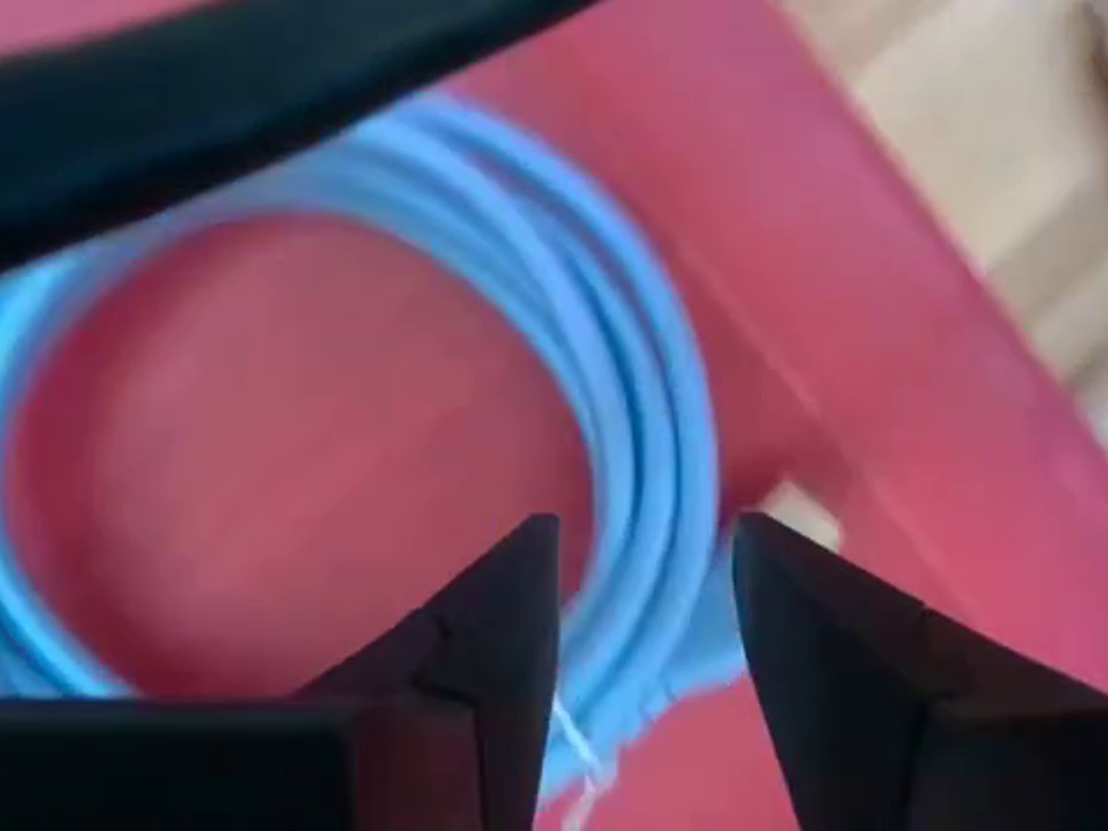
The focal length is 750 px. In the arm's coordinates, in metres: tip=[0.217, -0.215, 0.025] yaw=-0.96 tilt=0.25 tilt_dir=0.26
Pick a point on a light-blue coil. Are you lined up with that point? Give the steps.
Light-blue coil: pixel (626, 395)
Spot straight below the gripper: (634, 521)
Offset right in the image ≈ -0.002 m
Offset up in the image ≈ 0.022 m
Image right, in the arm's axes = (cos(yaw), sin(yaw)) = (cos(-0.96), sin(-0.96)) = (0.574, -0.819)
Image up, in the arm's axes = (-sin(yaw), cos(yaw)) = (0.819, 0.574)
Move = offset right * image right + offset up * image up = -0.002 * (0.574, -0.819) + 0.022 * (0.819, 0.574) = (0.017, 0.014) m
New position = tip + move = (0.217, -0.215) + (0.017, 0.014) = (0.234, -0.201) m
Length of the move = sqrt(0.017^2 + 0.014^2) = 0.022 m
Lined up (within 0.02 m)? 0.022 >= 0.02, so no
